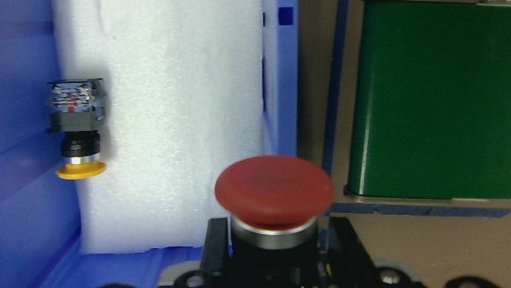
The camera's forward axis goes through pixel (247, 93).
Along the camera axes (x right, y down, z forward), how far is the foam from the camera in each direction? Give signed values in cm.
(-6.8, -5.7, 33.5)
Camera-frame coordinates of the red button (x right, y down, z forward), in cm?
(0.9, 3.5, 14.4)
